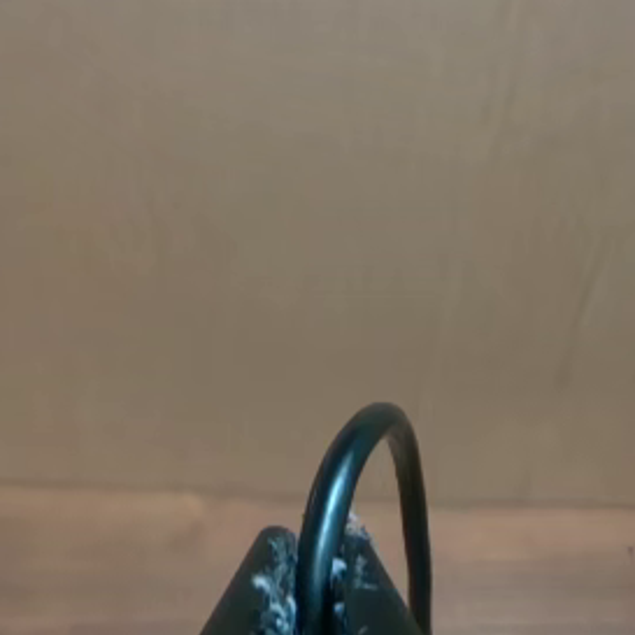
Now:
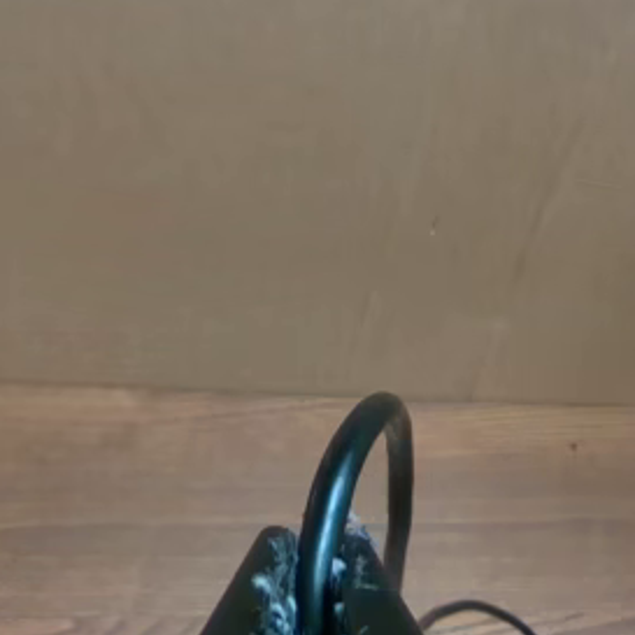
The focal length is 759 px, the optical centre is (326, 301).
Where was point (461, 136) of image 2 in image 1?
[498, 248]
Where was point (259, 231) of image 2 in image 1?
[314, 340]
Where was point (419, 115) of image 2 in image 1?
[458, 230]
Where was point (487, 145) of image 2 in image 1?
[523, 256]
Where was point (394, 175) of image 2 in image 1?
[438, 286]
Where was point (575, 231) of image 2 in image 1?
[615, 334]
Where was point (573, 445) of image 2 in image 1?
[630, 548]
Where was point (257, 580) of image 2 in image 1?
on the gripper
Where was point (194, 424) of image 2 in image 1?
[254, 526]
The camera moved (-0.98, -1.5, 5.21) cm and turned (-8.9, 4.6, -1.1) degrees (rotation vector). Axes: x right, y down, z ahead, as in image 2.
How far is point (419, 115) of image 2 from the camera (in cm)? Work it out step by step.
Same point in image 1: (458, 230)
Lens distortion: small
Corrected for the turn = (458, 230) rotated by (8.9, -4.6, 1.1) degrees = (401, 112)
Parallax in x = 401 - 419 = -18 px
Pixels from centre = 401 - 326 = 75 px
Depth = (focal length * move right - pixels from centre * move ahead) / parallax = (759 * (-0.98) - 75 * 5.21) / (-18) = (-743.82 - 390.75) / (-18) = -1134.57 / (-18) = 63.0 cm
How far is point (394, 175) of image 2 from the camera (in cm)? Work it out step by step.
Same point in image 1: (438, 286)
Lens distortion: small
Corrected for the turn = (438, 286) rotated by (8.9, -4.6, 1.1) degrees = (379, 169)
Parallax in x = 379 - 394 = -15 px
Pixels from centre = 379 - 326 = 53 px
Depth = (focal length * move right - pixels from centre * move ahead) / parallax = (759 * (-0.98) - 53 * 5.21) / (-15) = (-743.82 - 276.13) / (-15) = -1019.95 / (-15) = 68.0 cm
